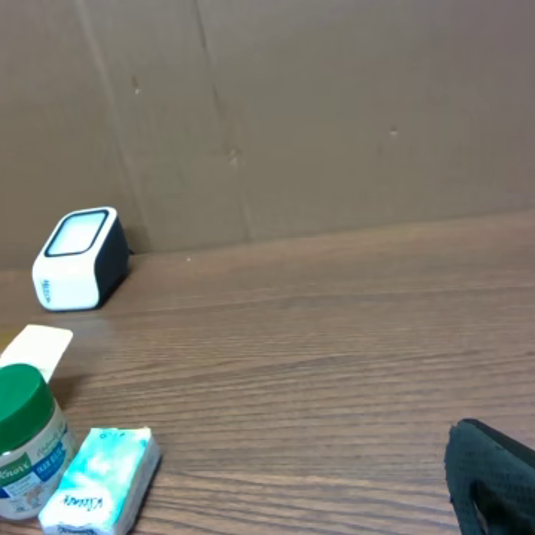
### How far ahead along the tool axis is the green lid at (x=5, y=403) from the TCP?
I'd say 167 millimetres.

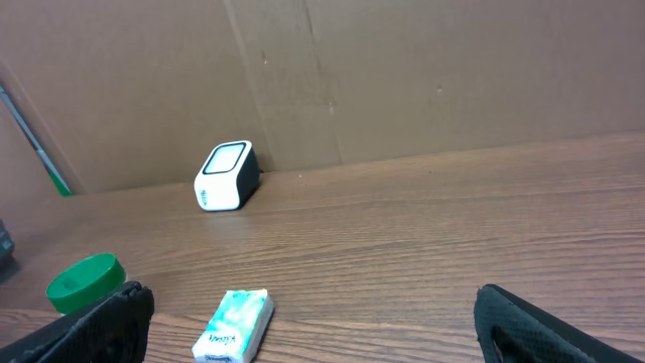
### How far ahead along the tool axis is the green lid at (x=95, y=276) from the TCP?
I'd say 187 millimetres.

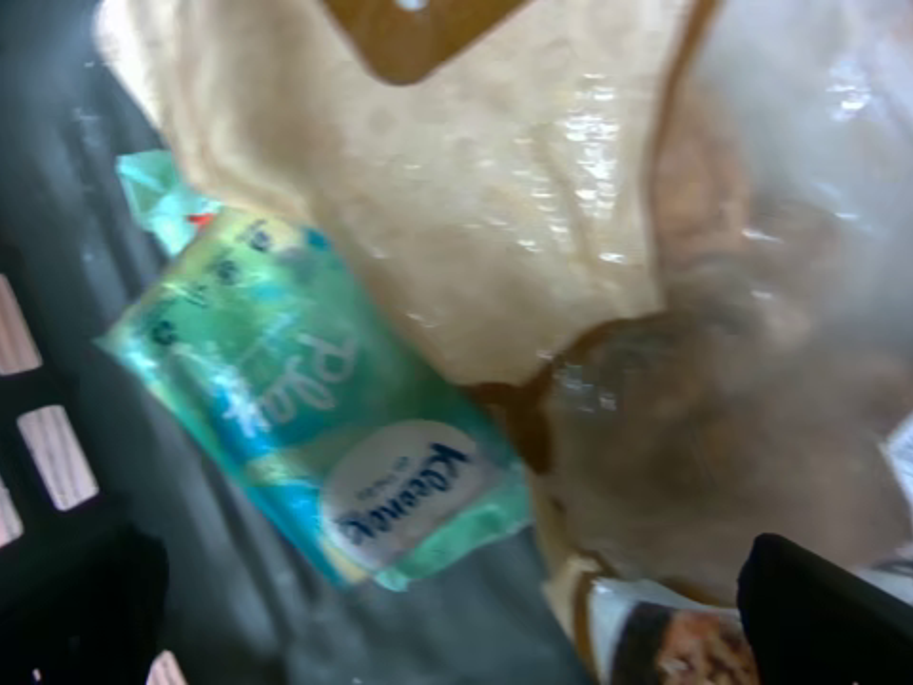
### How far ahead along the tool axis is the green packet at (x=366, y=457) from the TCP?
I'd say 27 millimetres.

